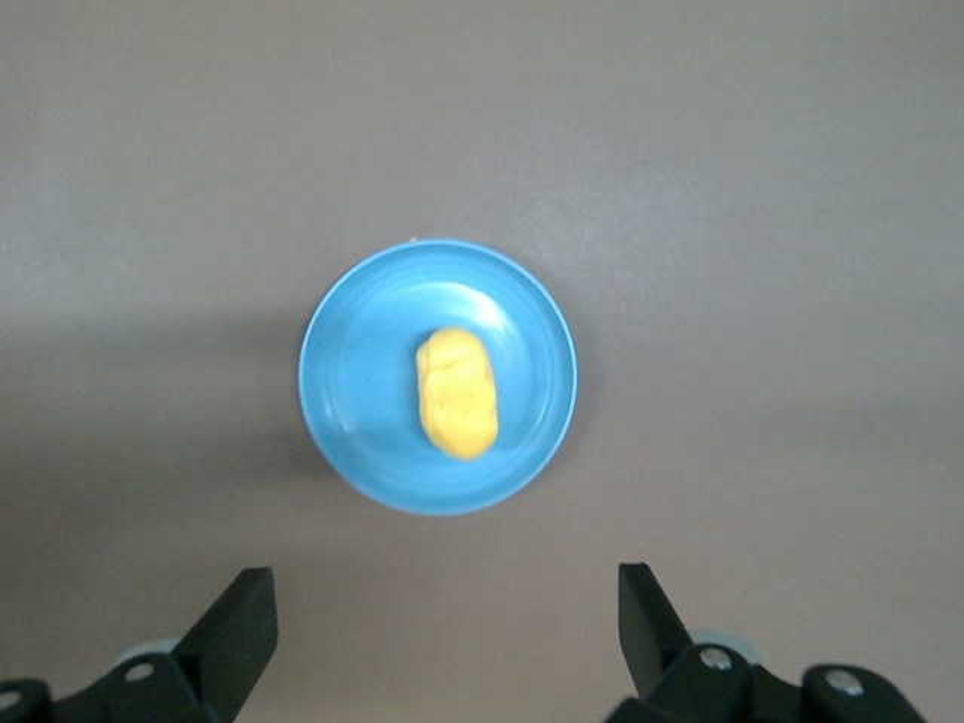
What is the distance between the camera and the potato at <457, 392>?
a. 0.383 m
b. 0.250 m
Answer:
a. 0.383 m
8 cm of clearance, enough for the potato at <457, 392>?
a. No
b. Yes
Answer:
b. Yes
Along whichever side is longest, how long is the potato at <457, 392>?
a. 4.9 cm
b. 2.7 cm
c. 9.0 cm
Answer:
c. 9.0 cm
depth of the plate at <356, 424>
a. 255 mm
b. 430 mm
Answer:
b. 430 mm
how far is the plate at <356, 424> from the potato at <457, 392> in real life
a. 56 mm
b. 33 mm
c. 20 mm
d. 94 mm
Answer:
d. 94 mm
